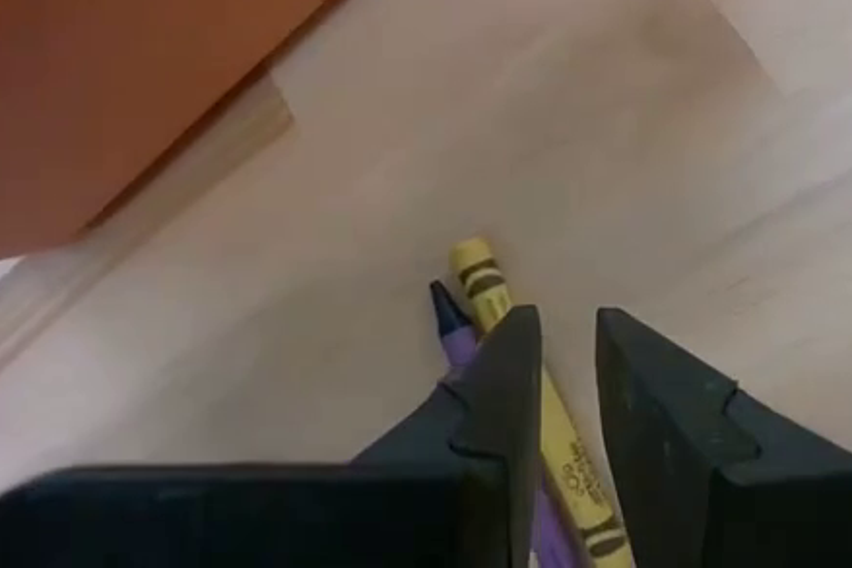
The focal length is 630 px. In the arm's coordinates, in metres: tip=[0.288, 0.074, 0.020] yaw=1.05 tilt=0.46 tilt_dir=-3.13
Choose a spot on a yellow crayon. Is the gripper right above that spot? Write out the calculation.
Yellow crayon: pixel (569, 458)
Where the gripper would land: (592, 317)
Error right in the picture ~ -0.006 m
Error up in the picture ~ -0.030 m
Picture right, in the arm's axes = (cos(yaw), sin(yaw)) = (cos(1.05), sin(1.05)) = (0.498, 0.867)
Picture up, in the arm's axes = (-sin(yaw), cos(yaw)) = (-0.867, 0.498)
Move = error right * picture right + error up * picture up = -0.006 * (0.498, 0.867) + (-0.030) * (-0.867, 0.498) = (0.023, -0.020) m
Goal = tip + move = (0.288, 0.074) + (0.023, -0.020) = (0.311, 0.054) m
Distance to move = sqrt(0.023**2 + (-0.020)**2) = 0.030 m
Lined up (within 0.02 m)? 0.030 >= 0.02, so no
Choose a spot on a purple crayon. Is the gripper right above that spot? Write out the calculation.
Purple crayon: pixel (453, 320)
Where the gripper would land: (592, 317)
Error right in the picture ~ -0.031 m
Error up in the picture ~ 0.000 m
Picture right, in the arm's axes = (cos(yaw), sin(yaw)) = (cos(1.05), sin(1.05)) = (0.498, 0.867)
Picture up, in the arm's axes = (-sin(yaw), cos(yaw)) = (-0.867, 0.498)
Move = error right * picture right + error up * picture up = -0.031 * (0.498, 0.867) + 0.000 * (-0.867, 0.498) = (-0.015, -0.027) m
Goal = tip + move = (0.288, 0.074) + (-0.015, -0.027) = (0.273, 0.047) m
Distance to move = sqrt((-0.015)**2 + (-0.027)**2) = 0.031 m
Lined up (within 0.02 m)? 0.031 >= 0.02, so no
